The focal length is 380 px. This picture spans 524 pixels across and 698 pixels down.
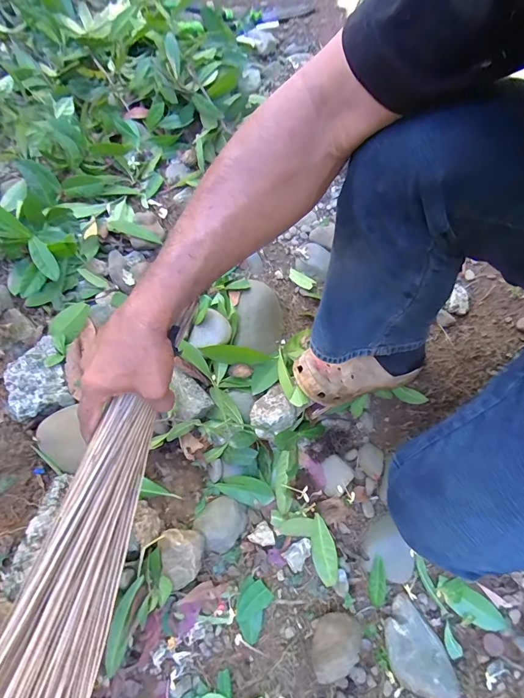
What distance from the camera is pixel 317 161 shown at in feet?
1.024

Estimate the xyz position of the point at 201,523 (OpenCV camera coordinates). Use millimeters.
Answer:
(-86, 250, 540)

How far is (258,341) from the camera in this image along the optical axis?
64.9cm

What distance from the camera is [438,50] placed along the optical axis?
0.234 meters

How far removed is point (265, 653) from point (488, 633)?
30.8 cm

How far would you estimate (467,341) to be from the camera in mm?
709

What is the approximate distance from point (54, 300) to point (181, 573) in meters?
0.477

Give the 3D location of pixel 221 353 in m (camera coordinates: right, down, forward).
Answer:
(-0.066, 0.008, 0.619)

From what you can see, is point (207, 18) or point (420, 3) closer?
point (420, 3)

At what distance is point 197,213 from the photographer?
0.318 metres

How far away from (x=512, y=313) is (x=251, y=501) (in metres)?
0.609

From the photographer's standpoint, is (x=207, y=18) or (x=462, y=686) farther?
(x=207, y=18)

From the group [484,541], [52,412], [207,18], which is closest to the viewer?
[484,541]

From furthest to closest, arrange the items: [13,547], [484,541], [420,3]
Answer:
[13,547] > [484,541] > [420,3]

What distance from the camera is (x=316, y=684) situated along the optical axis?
48.7 cm

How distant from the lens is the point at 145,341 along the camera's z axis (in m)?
0.327

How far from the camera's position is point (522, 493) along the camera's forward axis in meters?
0.348

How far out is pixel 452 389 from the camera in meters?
0.662

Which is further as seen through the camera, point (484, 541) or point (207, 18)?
point (207, 18)

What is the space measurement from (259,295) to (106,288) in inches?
10.55

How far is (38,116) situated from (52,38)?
0.230 m

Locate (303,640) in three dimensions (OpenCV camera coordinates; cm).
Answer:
(5.6, 39.4, 50.9)

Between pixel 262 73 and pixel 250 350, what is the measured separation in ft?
2.534
